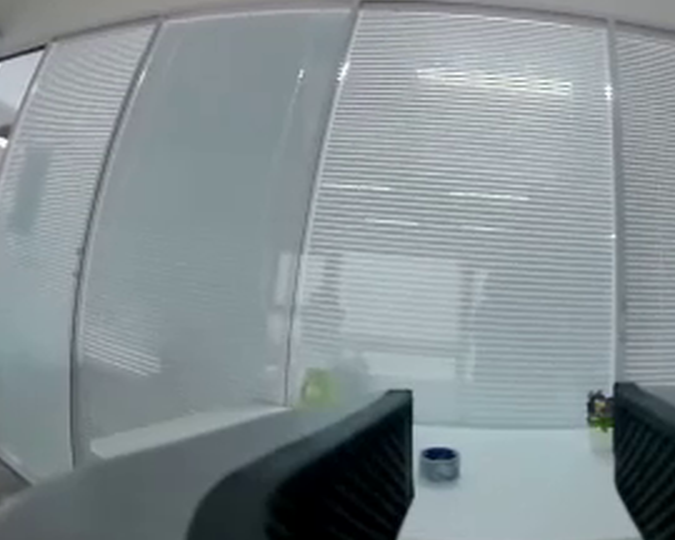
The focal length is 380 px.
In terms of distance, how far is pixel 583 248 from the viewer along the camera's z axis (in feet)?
3.092

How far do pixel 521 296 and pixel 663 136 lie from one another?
73.1 centimetres

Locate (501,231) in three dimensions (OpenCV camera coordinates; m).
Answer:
(0.467, -0.108, 1.032)

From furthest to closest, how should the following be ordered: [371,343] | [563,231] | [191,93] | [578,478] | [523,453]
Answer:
1. [191,93]
2. [371,343]
3. [563,231]
4. [523,453]
5. [578,478]

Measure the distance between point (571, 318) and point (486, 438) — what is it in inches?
16.64

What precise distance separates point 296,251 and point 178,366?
58.2cm

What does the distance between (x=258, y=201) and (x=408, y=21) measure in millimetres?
795

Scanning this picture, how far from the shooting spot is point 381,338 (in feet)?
3.762

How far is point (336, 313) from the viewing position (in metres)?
1.194

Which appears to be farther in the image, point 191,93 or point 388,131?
point 191,93

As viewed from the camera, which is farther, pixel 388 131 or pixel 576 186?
pixel 388 131

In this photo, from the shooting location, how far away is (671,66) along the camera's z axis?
817mm

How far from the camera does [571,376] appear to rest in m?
0.952

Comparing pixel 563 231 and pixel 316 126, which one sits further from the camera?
pixel 316 126

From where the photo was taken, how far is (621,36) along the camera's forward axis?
88.7 cm

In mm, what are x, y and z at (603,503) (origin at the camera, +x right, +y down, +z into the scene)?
(416, 446, 514)

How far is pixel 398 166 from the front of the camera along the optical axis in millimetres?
1143

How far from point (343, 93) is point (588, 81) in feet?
2.729

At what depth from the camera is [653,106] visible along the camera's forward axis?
0.848 meters

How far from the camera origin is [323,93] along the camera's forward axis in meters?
1.241

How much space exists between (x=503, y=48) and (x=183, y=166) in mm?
1189

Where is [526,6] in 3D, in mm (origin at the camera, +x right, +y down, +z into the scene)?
(573, -927, 1001)

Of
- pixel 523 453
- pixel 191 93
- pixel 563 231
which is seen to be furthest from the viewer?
pixel 191 93
